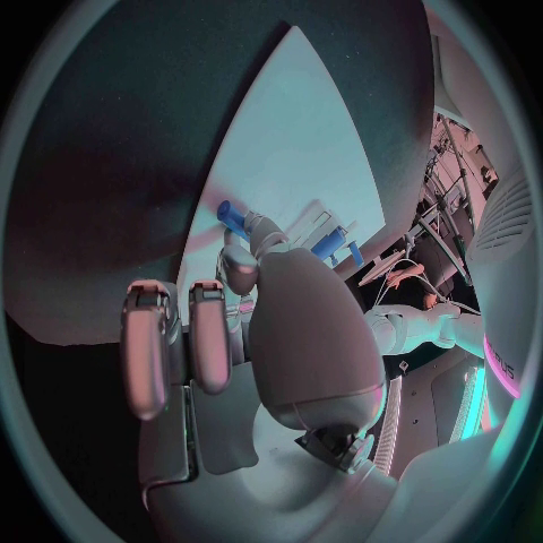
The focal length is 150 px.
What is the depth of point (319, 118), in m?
0.085
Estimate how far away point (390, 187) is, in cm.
19.4
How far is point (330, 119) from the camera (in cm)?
8.8
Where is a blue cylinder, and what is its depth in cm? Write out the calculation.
Location: (226, 214)
Edge pixels: (219, 205), (244, 230)
Size in pixels = √((244 − 219)² + (230 − 205)²) = 35 px
True size ≈ 2.7 cm
Depth = focal length × true size ÷ size in pixels = 150 × 2.7 ÷ 35 = 11.6 cm
